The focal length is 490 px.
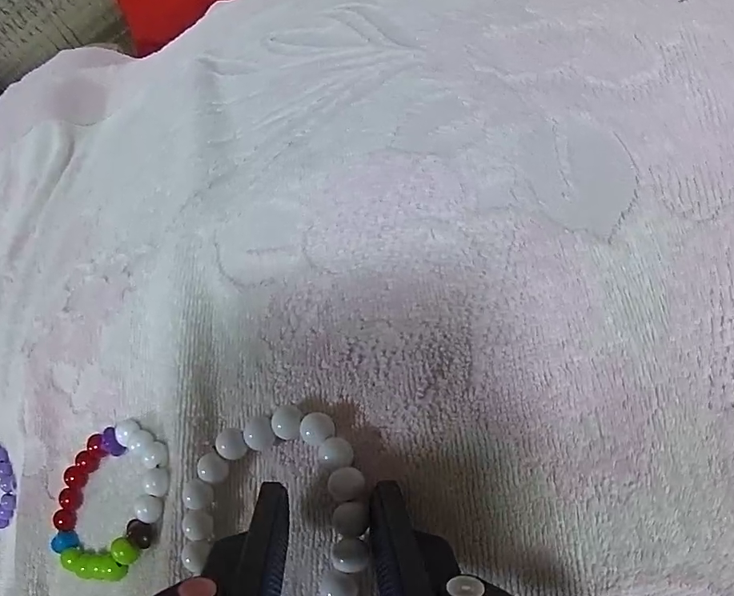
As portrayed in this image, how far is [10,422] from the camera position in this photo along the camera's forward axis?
0.664 ft

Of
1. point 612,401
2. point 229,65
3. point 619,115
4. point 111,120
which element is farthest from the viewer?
point 111,120

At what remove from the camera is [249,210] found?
191mm

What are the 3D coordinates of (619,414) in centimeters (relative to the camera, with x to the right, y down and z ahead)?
(6.3, 2.6, 10.8)

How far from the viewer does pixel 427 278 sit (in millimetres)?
146

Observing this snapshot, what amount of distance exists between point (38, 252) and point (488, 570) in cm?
33.5

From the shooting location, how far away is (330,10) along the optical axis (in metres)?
0.296

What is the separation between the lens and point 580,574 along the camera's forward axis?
9.2 centimetres

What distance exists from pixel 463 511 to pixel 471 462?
0.041 feet

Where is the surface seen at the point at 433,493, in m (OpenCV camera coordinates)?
(0.017, 0.048, 0.114)

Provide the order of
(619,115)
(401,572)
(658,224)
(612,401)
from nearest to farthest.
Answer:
(401,572)
(612,401)
(658,224)
(619,115)

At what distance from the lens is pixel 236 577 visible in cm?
7.8

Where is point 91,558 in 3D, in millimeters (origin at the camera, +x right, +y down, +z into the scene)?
(-95, 88, 133)

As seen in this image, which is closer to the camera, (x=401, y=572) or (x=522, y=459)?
(x=401, y=572)

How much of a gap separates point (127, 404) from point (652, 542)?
0.175 meters

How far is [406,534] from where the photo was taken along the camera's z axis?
9.1 centimetres

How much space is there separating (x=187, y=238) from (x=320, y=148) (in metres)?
0.067

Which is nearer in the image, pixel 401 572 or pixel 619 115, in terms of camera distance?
pixel 401 572

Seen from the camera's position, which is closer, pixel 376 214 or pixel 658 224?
pixel 658 224

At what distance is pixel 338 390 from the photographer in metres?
0.137

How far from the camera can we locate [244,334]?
0.522 ft

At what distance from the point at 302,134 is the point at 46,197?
0.269 metres
